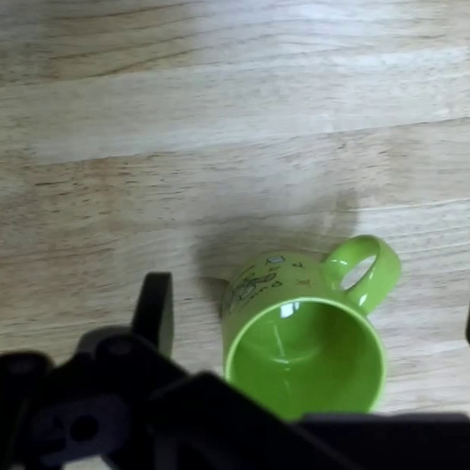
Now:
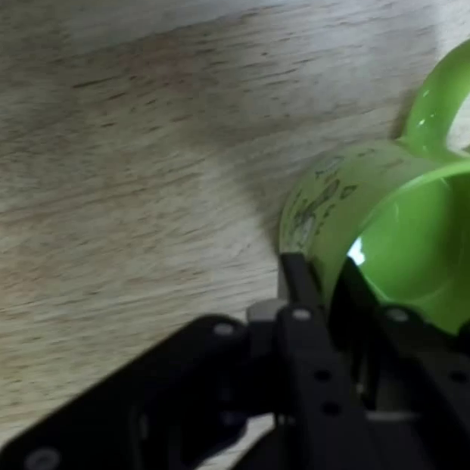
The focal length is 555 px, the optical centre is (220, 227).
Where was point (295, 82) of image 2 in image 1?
[180, 199]
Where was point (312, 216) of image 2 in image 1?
moved
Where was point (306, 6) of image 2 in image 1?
[190, 155]
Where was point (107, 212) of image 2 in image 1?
[48, 266]
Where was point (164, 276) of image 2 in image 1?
[83, 312]
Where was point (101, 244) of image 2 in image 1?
[42, 287]
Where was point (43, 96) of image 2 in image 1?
[14, 188]
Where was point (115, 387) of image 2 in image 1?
on the gripper
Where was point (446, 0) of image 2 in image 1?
[274, 163]
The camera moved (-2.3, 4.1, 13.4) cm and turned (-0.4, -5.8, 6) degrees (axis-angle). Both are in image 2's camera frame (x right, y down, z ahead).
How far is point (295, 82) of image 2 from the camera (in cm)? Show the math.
Match in image 1: (180, 199)
Lens distortion: small
Without the rotation = (180, 199) rotated by (0.4, 5.8, -6) degrees = (233, 197)
Parallax in y = 197 − 82 = 115 px
Pixels from centre = 197 − 227 = -30 px
Depth = (focal length × move down − pixels from centre × move ahead) / parallax = (555 × 4.1 − (-30) × 13.4) / 115 = (2275.5 − (-402)) / 115 = 2677.5 / 115 = 23.3 cm
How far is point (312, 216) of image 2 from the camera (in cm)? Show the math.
Match in image 1: it moved, so can't triangulate
Estimated depth ≈ 18.4 cm
